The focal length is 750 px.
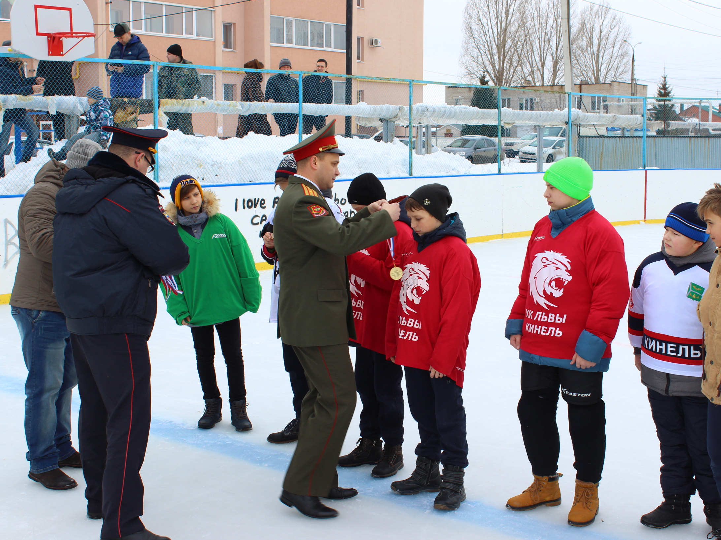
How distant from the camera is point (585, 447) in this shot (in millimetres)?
3079

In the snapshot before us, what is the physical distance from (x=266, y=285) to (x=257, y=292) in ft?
15.9

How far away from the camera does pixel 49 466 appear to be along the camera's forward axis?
3532 mm

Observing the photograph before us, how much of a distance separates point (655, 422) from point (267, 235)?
2.20 metres

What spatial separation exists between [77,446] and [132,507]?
1310 mm

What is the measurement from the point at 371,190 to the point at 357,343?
0.76 meters

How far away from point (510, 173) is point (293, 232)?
11308 mm

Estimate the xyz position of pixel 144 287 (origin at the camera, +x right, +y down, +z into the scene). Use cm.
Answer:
(-83, 7, 288)

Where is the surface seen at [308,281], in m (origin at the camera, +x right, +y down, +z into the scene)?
(-0.22, 0.05, 3.15)

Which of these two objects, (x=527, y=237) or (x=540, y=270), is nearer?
(x=540, y=270)

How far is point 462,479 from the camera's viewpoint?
3.30 m

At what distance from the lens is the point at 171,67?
9.29 metres

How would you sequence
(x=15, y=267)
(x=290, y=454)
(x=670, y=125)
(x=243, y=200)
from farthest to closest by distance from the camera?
(x=670, y=125) > (x=243, y=200) > (x=15, y=267) > (x=290, y=454)

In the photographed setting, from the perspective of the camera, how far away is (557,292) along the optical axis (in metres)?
3.06

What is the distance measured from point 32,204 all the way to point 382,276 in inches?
65.0

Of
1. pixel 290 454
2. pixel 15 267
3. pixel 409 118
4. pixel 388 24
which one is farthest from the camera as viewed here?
pixel 388 24

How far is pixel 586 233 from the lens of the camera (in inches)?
119

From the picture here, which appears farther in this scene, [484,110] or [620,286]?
[484,110]

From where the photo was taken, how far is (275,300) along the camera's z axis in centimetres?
421

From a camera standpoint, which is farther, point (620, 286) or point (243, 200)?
point (243, 200)

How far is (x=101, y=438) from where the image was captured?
311 centimetres

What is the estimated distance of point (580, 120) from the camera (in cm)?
1650

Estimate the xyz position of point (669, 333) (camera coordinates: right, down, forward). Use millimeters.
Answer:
(1231, 255, 2957)
